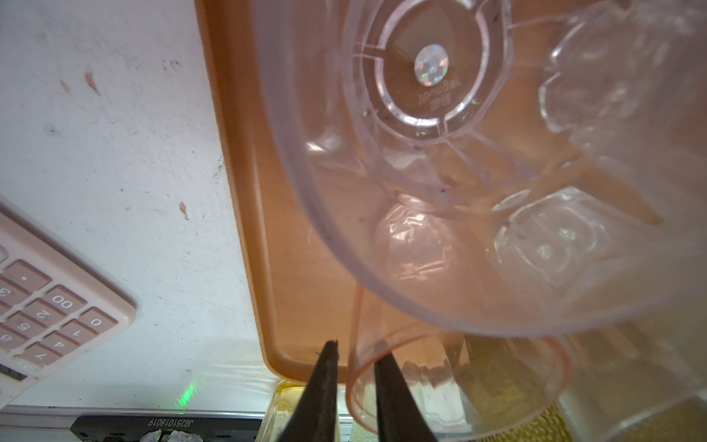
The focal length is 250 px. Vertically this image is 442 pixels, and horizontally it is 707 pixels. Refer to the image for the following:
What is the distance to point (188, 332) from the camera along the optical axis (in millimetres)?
195

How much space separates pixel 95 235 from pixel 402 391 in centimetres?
19.0

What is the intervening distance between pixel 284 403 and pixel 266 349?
2.45 inches

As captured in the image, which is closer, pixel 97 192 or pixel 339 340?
pixel 97 192

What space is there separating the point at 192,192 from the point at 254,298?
0.070 metres

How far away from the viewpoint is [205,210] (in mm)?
141

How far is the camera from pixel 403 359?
12.7 cm

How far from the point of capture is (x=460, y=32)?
0.098m

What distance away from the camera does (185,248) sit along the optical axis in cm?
15.4

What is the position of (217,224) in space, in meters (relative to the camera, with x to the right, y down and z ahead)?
(-0.081, 0.004, 0.145)

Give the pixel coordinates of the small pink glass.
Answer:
(440, 382)

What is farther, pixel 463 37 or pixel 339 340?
pixel 339 340

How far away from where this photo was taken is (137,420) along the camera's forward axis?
260 millimetres

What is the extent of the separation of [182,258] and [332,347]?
0.405ft

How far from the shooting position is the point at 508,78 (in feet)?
0.349

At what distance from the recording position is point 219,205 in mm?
139

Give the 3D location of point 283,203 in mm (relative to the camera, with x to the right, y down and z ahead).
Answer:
(-39, -7, 135)

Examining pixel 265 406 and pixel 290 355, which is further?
pixel 265 406
